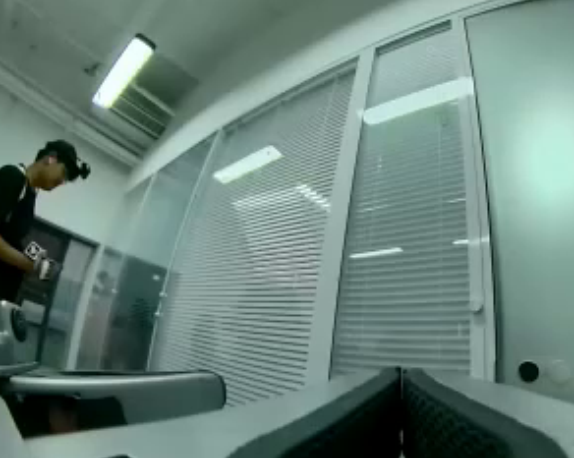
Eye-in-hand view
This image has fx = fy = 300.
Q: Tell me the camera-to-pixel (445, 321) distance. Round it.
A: 57 cm
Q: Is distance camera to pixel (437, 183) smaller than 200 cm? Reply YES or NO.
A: YES
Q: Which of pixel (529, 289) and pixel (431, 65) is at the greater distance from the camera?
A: Pixel (431, 65)
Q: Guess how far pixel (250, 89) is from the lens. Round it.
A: 205 cm
